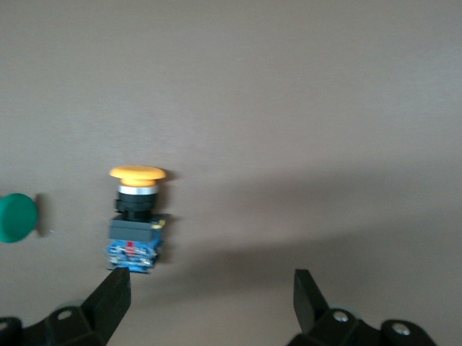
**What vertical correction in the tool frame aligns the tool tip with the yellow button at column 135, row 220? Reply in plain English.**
You need 2.0cm up.

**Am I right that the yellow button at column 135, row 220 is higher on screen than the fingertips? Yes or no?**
Yes.

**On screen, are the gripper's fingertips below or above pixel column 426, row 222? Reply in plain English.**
In the camera image, the gripper's fingertips are below pixel column 426, row 222.

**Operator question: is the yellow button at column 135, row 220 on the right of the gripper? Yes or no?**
No.

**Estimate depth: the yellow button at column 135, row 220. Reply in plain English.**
The yellow button at column 135, row 220 sits about 21.0cm away.

